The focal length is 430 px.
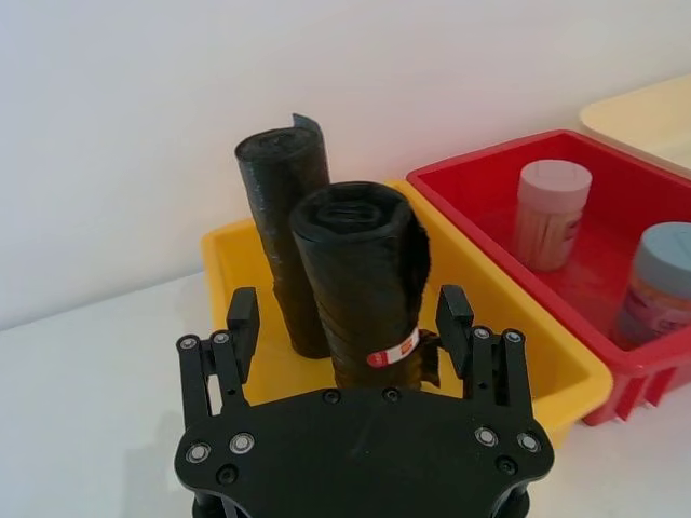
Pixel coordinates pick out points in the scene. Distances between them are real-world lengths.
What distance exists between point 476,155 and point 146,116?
0.948 ft

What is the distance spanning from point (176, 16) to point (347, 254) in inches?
10.69

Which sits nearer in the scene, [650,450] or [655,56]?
[650,450]

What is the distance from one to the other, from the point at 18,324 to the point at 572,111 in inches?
24.07

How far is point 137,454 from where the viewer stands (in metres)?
0.277

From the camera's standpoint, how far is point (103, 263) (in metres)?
0.378

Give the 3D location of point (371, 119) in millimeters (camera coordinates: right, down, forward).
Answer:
(24, -128, 409)

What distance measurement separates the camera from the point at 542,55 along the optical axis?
0.438m

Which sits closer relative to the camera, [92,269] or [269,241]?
[269,241]

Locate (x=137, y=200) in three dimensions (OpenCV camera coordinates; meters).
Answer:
(-0.181, -0.045, 0.365)

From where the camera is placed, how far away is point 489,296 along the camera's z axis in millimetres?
263

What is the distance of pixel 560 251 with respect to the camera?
34.5 centimetres

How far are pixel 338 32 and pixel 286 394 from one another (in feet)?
0.967

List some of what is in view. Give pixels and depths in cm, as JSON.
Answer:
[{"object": "garbage bag", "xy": [362, 275], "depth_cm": 15.9}, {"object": "yellow bin", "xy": [507, 313], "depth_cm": 24.8}]

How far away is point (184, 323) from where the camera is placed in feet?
1.202

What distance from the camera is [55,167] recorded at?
1.071ft

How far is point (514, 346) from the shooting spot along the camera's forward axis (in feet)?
0.498

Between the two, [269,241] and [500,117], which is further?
[500,117]
